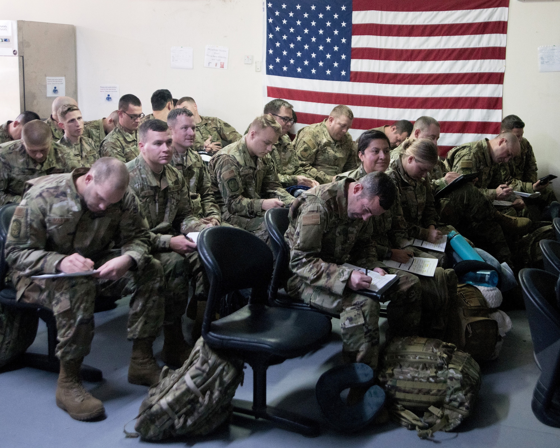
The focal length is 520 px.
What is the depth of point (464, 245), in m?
3.48
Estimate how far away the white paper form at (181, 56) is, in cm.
653.1
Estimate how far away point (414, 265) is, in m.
3.00
